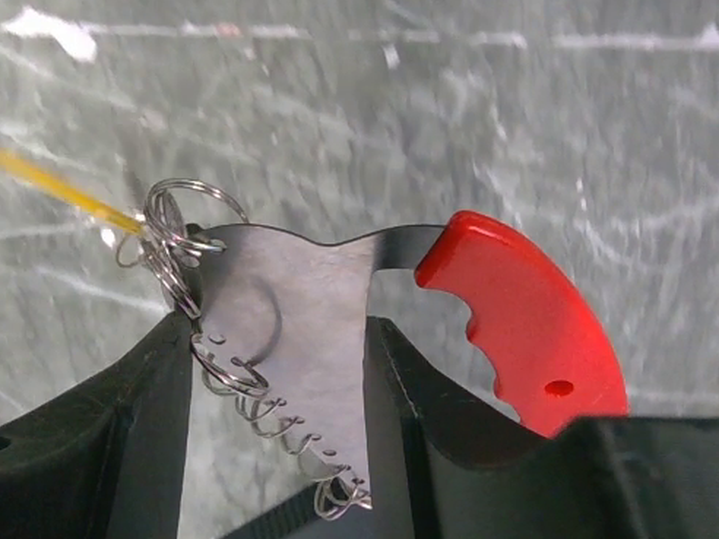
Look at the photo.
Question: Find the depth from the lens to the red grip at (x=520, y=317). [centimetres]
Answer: Roughly 14.1 centimetres.

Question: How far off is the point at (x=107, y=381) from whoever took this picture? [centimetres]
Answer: Roughly 9.8 centimetres.

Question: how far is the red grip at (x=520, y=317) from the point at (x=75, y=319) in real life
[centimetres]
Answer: Roughly 20.8 centimetres.

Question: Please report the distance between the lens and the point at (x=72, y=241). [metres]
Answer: Roughly 0.258 metres.

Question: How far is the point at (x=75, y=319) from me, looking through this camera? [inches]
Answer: Roughly 10.7 inches.

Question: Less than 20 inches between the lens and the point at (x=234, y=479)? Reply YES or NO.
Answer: YES.

